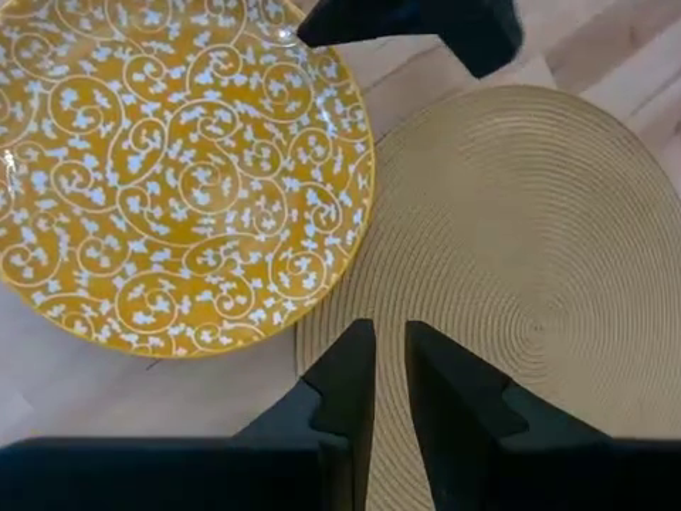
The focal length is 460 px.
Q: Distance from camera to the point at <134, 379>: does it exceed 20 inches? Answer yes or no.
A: no
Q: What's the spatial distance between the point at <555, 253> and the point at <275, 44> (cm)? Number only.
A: 24.1
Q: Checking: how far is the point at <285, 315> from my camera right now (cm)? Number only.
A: 24.3
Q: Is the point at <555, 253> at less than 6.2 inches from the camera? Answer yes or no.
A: no
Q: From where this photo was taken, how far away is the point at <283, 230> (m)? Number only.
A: 0.255
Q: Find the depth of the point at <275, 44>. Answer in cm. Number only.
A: 24.9
